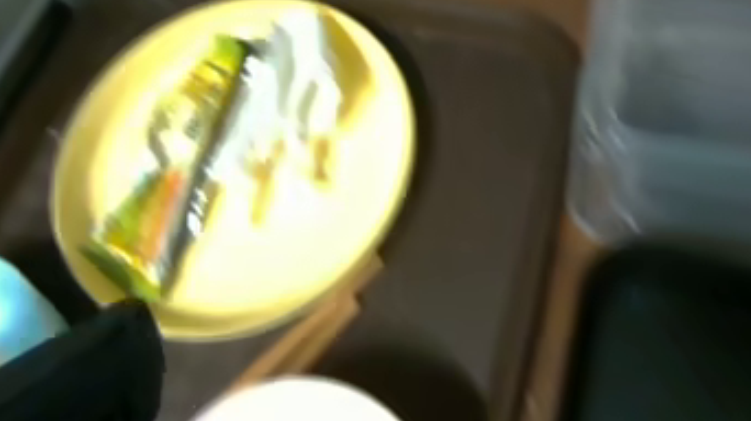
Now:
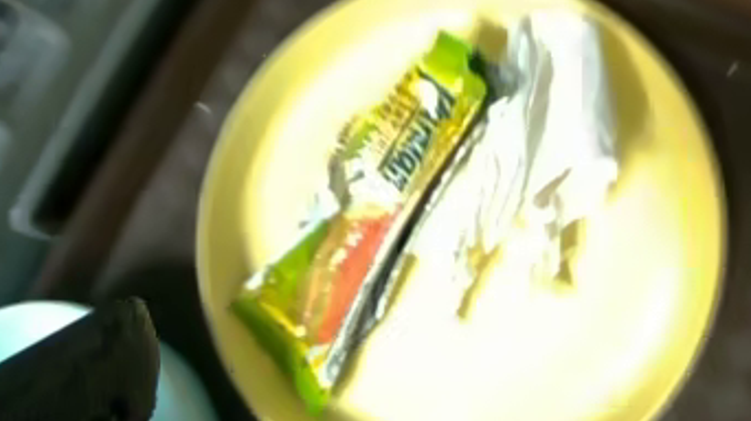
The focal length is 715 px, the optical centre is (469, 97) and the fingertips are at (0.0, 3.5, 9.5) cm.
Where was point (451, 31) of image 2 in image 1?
[225, 33]
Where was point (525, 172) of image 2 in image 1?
[280, 107]
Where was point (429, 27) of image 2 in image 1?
[210, 35]
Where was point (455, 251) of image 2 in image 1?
[240, 166]
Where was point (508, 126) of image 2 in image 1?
[265, 77]
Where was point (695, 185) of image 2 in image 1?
[394, 98]
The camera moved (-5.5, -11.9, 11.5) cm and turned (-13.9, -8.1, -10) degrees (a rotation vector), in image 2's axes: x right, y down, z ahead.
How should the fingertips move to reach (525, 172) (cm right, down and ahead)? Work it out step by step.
Same point in image 1: (280, 107)
Lens distortion: small
Corrected for the turn = (280, 107) rotated by (13.9, 8.1, 10) degrees = (397, -91)
Parallax in y = -91 - 172 = -263 px
Pixels from centre = -91 - 97 = -188 px
Depth = (focal length · move down - pixels from centre · move ahead) / parallax = (715 · (-11.9) - (-188) · 11.5) / (-263) = (-8508.5 - (-2162)) / (-263) = -6346.5 / (-263) = 24.1 cm
Right of the camera = (x - centre x) · depth / focal length = (525 - 469) · 24.1 / 715 = 1.9 cm
Down from the camera = (y - centre y) · depth / focal length = (172 - 97) · 24.1 / 715 = 2.5 cm
Offset = (right, down, depth) - fingertips = (1.9, 2.5, 24.1) - (0.0, 3.5, 9.5) = (1.9, -1.0, 14.6) cm
Between the fingers? no
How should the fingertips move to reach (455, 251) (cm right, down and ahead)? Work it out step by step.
Same point in image 1: (240, 166)
Lens distortion: small
Corrected for the turn = (240, 166) rotated by (13.9, 8.1, 10) degrees = (352, -39)
Parallax in y = -39 - 251 = -290 px
Pixels from centre = -39 - 97 = -136 px
Depth = (focal length · move down - pixels from centre · move ahead) / parallax = (715 · (-11.9) - (-136) · 11.5) / (-290) = (-8508.5 - (-1564)) / (-290) = -6944.5 / (-290) = 23.9 cm
Right of the camera = (x - centre x) · depth / focal length = (455 - 469) · 23.9 / 715 = -0.5 cm
Down from the camera = (y - centre y) · depth / focal length = (251 - 97) · 23.9 / 715 = 5.1 cm
Offset = (right, down, depth) - fingertips = (-0.5, 5.1, 23.9) - (0.0, 3.5, 9.5) = (-0.5, 1.6, 14.4) cm
Between the fingers? no
